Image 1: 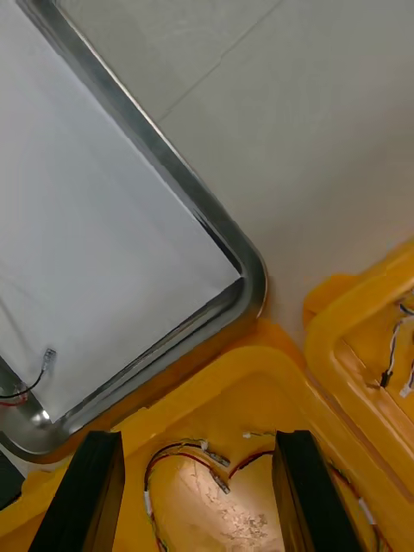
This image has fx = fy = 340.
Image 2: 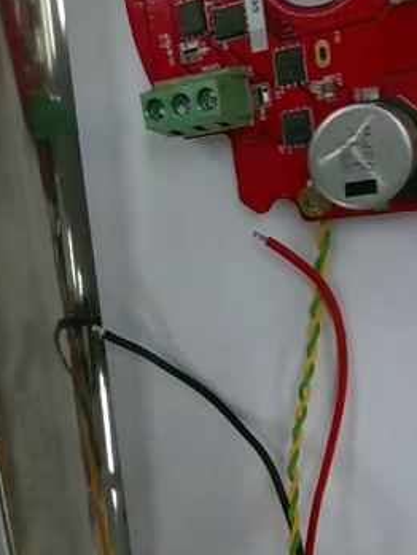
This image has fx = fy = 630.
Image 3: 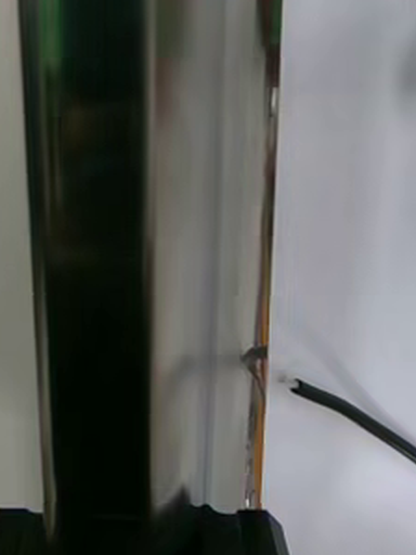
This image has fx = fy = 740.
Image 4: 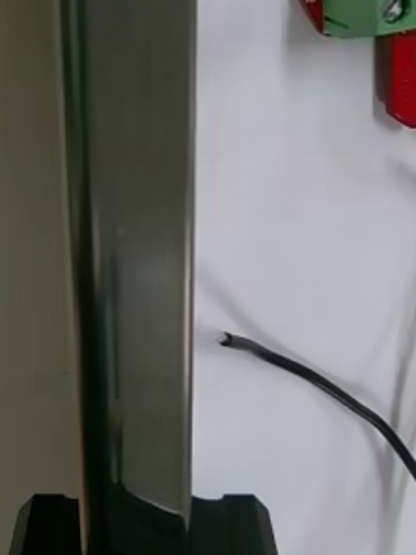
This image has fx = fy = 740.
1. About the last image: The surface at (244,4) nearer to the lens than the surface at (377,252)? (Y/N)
Y
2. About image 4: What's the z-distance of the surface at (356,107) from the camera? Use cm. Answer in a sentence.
The depth of the surface at (356,107) is 13.9 cm.
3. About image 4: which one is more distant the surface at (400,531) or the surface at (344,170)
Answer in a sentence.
Of the two, the surface at (400,531) and the surface at (344,170), the farther is the surface at (400,531).
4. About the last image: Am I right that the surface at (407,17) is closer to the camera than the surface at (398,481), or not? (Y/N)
Y
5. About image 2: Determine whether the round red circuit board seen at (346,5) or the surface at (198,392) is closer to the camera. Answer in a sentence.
Checking the round red circuit board seen at (346,5) against the surface at (198,392), the one with less depth is the round red circuit board seen at (346,5).
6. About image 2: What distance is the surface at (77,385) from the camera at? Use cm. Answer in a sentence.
Looking through the camera, the surface at (77,385) is about 14.1 cm away.
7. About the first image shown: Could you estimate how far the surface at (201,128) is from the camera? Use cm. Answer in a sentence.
The distance between the lens and the surface at (201,128) is 22.6 cm.
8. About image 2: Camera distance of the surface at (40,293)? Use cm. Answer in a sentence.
The image puts the surface at (40,293) at a depth of 13.1 cm.
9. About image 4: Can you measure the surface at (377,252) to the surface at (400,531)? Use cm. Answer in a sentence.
The surface at (400,531) lies at a distance from the surface at (377,252) of about 8.2 cm.
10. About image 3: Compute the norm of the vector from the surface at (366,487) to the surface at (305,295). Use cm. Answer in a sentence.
distance from the surface at (366,487) to the surface at (305,295) is roughly 3.4 cm
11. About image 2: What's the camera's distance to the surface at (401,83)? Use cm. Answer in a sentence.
In camera coordinates, the surface at (401,83) has a depth of 10.9 cm.
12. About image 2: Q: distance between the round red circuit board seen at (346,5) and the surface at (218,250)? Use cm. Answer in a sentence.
The round red circuit board seen at (346,5) and the surface at (218,250) sit about 5.1 cm from each other.
